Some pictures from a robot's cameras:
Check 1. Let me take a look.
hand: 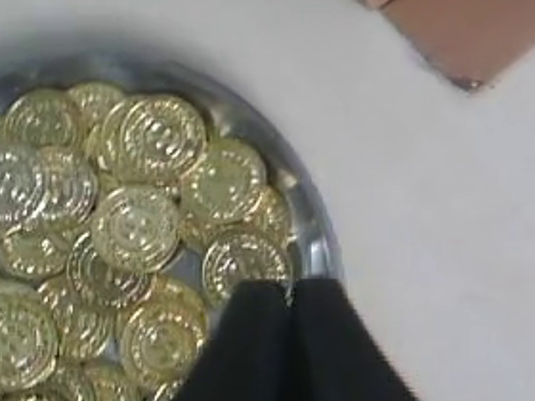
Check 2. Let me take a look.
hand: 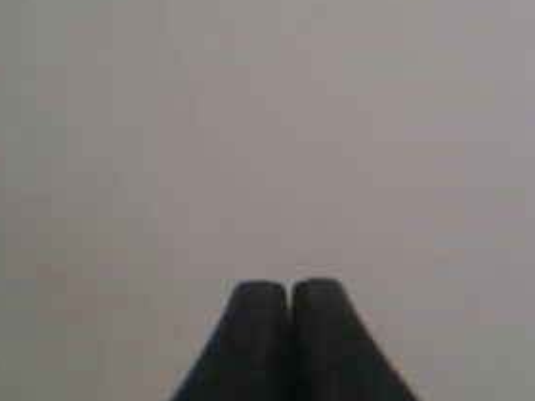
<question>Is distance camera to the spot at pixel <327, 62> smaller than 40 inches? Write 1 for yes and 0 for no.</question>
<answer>1</answer>
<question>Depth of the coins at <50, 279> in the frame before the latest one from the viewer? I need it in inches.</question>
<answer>14.5 inches</answer>
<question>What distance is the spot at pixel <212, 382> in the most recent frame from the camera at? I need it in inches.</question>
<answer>3.6 inches</answer>
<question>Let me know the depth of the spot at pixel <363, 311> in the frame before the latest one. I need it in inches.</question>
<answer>14.0 inches</answer>
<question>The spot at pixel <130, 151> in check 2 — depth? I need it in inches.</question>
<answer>27.2 inches</answer>
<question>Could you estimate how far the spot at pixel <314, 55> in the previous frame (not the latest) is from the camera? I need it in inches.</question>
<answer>14.7 inches</answer>
